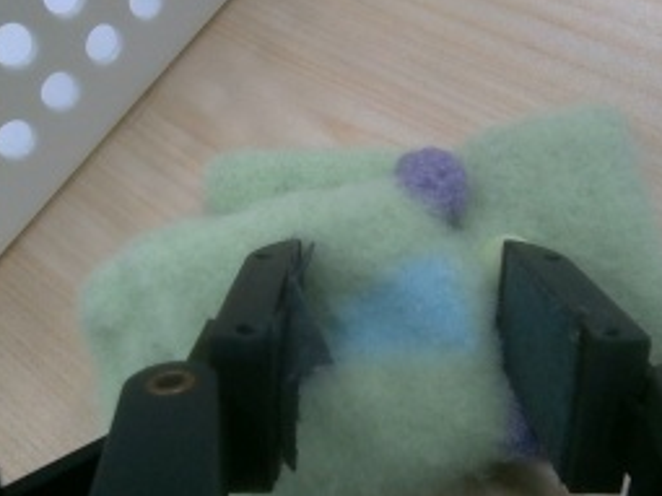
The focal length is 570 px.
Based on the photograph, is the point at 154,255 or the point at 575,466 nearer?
the point at 575,466

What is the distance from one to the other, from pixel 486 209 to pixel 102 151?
0.339 ft

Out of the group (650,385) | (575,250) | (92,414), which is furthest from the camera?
(92,414)

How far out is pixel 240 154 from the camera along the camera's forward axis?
14.0 centimetres

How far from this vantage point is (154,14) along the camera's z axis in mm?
140

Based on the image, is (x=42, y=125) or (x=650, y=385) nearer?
(x=650, y=385)

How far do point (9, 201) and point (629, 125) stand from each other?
14.5cm

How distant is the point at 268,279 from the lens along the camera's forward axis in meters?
0.08

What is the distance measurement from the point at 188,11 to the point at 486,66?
0.08 metres

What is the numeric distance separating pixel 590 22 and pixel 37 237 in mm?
148

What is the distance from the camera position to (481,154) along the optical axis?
10.2cm

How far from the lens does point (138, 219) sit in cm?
14.1

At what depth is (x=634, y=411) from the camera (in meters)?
0.07

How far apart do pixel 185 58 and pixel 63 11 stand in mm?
39

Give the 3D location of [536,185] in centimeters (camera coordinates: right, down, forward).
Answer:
(3.6, -1.1, 9.9)

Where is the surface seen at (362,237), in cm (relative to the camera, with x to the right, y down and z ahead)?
(0.5, -0.2, 9.4)

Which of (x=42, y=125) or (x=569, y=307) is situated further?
(x=42, y=125)

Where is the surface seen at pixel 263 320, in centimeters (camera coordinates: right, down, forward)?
(-0.9, 0.9, 7.3)

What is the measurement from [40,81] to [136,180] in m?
0.03

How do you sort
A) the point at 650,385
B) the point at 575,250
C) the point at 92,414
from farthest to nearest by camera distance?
the point at 92,414
the point at 575,250
the point at 650,385

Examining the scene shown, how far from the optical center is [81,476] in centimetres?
6.4

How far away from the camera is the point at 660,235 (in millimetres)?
108

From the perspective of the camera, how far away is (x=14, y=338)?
0.448 ft
